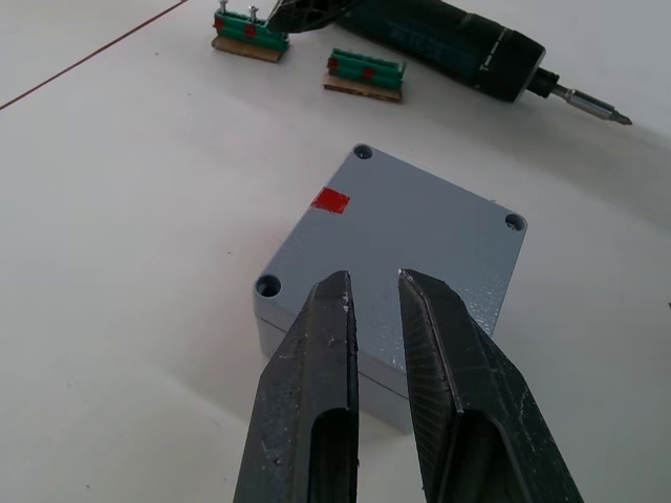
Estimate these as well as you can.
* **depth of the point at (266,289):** 13 cm
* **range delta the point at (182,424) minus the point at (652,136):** -11 cm
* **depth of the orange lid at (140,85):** not found
